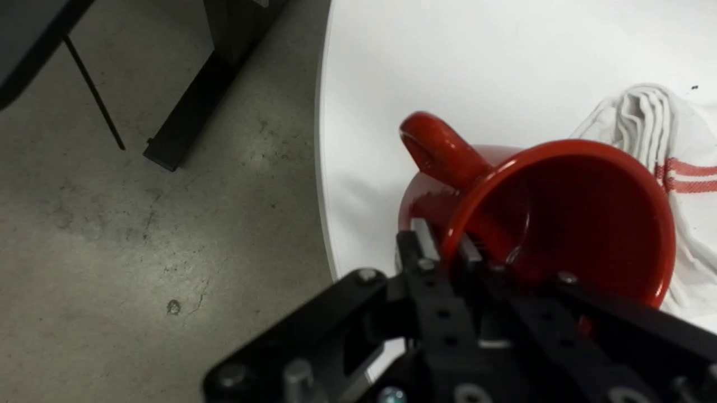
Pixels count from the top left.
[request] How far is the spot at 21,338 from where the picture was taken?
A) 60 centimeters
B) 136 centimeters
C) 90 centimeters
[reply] C)
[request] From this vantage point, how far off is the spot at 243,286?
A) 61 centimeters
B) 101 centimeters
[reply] B)
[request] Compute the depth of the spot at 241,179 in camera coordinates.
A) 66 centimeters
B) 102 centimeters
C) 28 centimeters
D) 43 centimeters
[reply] B)
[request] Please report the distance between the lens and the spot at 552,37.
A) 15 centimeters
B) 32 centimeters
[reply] B)
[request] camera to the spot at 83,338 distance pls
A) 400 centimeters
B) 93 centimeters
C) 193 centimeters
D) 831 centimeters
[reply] B)
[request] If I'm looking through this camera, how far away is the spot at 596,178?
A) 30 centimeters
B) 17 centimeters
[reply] B)
